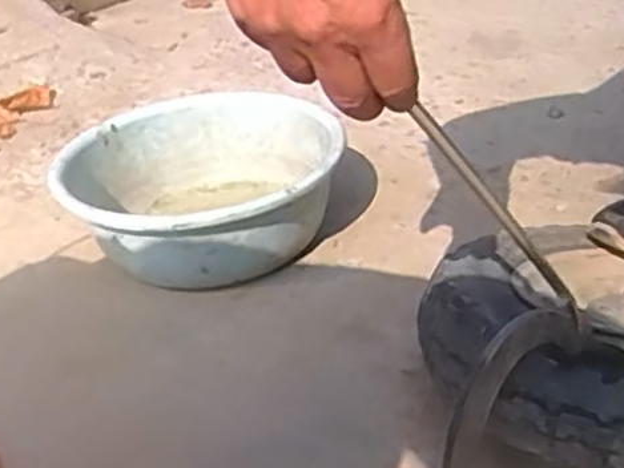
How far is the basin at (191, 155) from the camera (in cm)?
112.5
